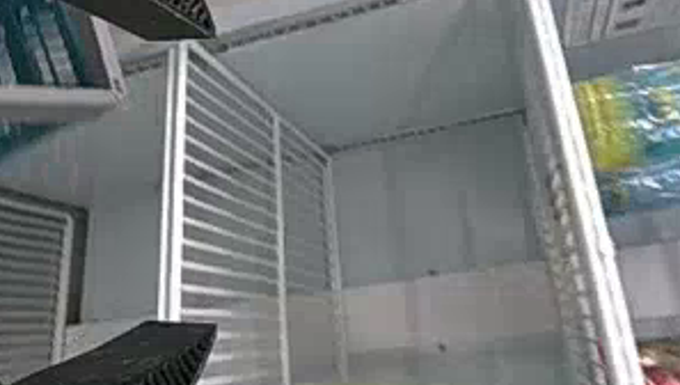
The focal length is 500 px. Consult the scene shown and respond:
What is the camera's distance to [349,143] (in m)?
0.686

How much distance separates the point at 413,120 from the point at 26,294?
2.043ft

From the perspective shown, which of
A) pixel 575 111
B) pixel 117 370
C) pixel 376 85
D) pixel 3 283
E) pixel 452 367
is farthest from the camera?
pixel 3 283

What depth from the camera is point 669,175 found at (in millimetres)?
415

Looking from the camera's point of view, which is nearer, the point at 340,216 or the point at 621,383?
the point at 621,383

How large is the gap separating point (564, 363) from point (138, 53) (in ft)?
1.825

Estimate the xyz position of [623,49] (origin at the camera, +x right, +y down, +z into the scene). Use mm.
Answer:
(302, -152, 493)

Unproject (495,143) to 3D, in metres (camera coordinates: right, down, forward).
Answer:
(0.212, -0.067, 0.655)

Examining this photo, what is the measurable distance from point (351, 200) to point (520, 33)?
1.117ft

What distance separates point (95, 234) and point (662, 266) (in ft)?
2.787

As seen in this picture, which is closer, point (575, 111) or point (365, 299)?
point (575, 111)

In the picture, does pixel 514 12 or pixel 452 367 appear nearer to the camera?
pixel 514 12

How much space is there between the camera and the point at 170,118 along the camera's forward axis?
0.402m

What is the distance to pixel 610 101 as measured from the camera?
29.6cm

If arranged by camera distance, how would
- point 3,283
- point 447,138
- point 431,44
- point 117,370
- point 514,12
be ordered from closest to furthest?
1. point 117,370
2. point 514,12
3. point 431,44
4. point 447,138
5. point 3,283

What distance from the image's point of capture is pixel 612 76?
305 millimetres

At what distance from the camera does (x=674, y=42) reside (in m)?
0.483

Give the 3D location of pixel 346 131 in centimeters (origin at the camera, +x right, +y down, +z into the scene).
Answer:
(1.1, -8.0, 65.3)

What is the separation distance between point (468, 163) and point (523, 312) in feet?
0.679

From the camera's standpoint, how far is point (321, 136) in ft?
2.182

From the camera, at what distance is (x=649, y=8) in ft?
1.391

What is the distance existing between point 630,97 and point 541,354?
15.04 inches

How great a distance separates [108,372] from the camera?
0.437ft
